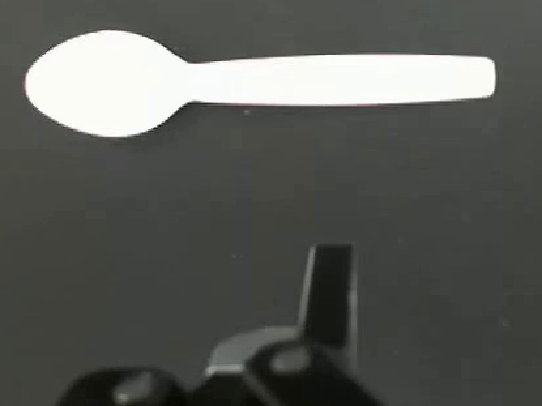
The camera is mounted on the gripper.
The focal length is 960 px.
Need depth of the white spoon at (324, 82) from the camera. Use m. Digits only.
0.272

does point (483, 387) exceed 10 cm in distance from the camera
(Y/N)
Y.

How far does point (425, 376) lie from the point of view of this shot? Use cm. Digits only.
27.5

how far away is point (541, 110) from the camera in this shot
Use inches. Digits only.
9.5

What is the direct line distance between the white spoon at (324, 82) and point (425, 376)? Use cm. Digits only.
9.0

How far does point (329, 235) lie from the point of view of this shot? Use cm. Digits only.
28.2

